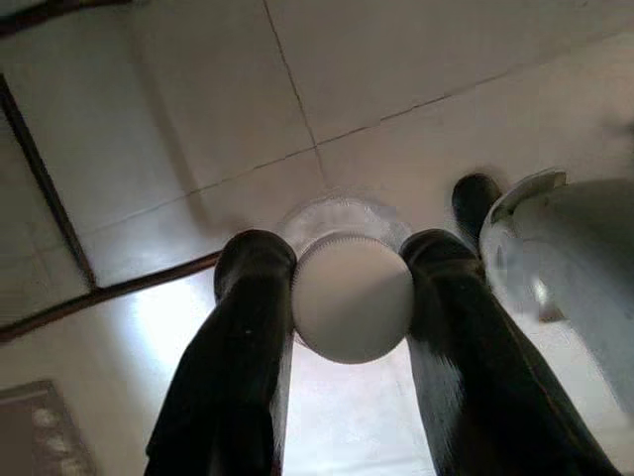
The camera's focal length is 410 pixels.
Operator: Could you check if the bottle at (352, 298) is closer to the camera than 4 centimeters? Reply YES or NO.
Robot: NO.
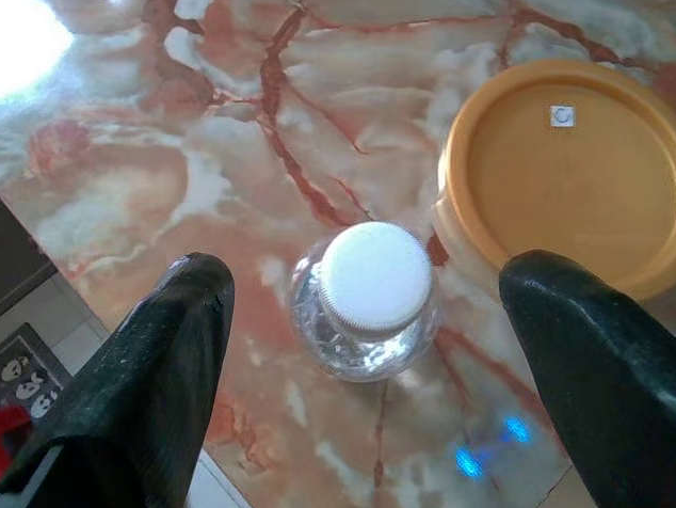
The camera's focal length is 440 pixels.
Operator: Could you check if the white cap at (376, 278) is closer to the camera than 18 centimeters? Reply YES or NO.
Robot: YES.
